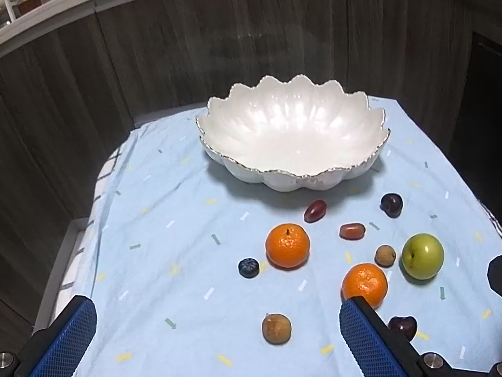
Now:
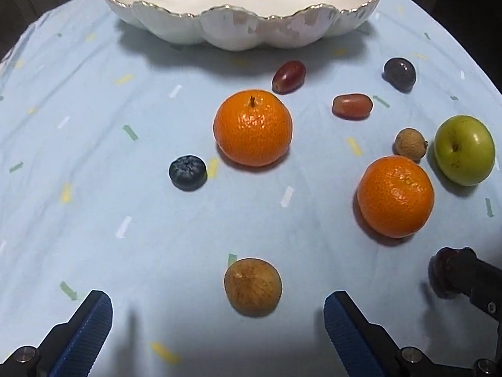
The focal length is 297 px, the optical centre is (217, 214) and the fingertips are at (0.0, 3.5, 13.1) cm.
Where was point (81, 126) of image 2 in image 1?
[183, 229]
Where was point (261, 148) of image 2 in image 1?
[290, 258]
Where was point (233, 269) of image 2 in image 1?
[267, 317]
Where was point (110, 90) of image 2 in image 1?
[202, 208]
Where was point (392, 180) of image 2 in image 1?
[358, 277]
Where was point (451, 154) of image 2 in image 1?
[409, 259]
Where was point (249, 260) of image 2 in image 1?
[276, 314]
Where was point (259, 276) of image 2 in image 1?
[280, 321]
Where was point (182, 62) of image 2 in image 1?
[249, 194]
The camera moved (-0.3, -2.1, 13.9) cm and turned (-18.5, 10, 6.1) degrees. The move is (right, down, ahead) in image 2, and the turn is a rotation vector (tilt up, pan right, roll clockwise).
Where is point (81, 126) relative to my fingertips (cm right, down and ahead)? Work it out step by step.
Match in image 1: (183, 229)
Lens distortion: too large to triangulate
Depth by eye ≈ 20.8 cm
Right of the camera ≈ -10.7 cm
Down from the camera ≈ -6.8 cm
From the fingertips = (right, down, depth) - fingertips = (-10.7, -6.8, 20.8) - (0.0, 3.5, 13.1) = (-10.7, -10.3, 7.7) cm
Between the fingers? no
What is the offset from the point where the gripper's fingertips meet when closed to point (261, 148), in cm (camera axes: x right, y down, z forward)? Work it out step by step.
Match in image 1: (290, 258)
Lens distortion: too large to triangulate
Depth by eye ≈ 16.0 cm
Right of the camera = (x - centre x) · depth / focal length = (261 - 217) · 16.0 / 297 = 2.4 cm
Down from the camera = (y - centre y) · depth / focal length = (148 - 214) · 16.0 / 297 = -3.6 cm
From the fingertips = (right, down, depth) - fingertips = (2.4, -3.6, 16.0) - (0.0, 3.5, 13.1) = (2.4, -7.1, 2.9) cm
Between the fingers? no
